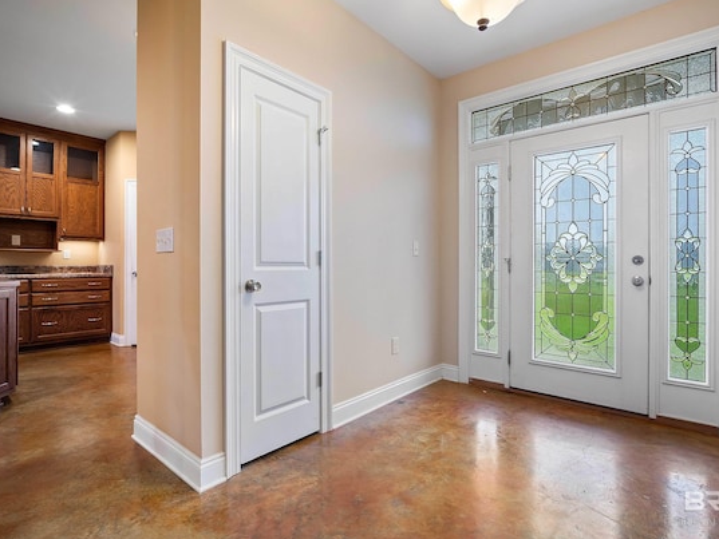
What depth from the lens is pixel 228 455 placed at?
1922 millimetres

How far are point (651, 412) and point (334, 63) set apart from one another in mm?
3075

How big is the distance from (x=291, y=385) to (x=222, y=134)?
1379mm

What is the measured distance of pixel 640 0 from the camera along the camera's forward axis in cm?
261

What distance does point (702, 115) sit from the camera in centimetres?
255

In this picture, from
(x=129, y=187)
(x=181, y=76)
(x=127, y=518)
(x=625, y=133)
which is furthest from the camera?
(x=129, y=187)

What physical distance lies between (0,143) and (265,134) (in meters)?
4.39

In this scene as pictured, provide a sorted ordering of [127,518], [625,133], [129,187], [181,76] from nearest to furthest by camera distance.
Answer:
[127,518]
[181,76]
[625,133]
[129,187]

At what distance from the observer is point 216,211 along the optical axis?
1893 millimetres

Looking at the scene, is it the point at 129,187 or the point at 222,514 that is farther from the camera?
the point at 129,187

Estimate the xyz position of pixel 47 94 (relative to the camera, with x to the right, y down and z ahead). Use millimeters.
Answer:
(-3068, -1725, 3832)

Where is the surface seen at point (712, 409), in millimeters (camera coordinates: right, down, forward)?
(2127, 846, 2527)

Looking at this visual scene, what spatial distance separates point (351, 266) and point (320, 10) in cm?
162

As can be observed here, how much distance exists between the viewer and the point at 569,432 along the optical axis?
2.50m

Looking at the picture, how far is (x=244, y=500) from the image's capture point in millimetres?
1744

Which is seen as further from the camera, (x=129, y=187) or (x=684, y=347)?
(x=129, y=187)

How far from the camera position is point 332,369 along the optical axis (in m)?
2.54

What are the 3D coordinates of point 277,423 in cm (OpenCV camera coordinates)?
(-45, 83, 219)

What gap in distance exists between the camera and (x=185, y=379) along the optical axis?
1.93 meters

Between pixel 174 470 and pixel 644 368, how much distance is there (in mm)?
2926

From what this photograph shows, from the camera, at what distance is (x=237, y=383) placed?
1971mm

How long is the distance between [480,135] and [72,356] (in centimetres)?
478

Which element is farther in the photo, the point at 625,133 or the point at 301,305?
the point at 625,133
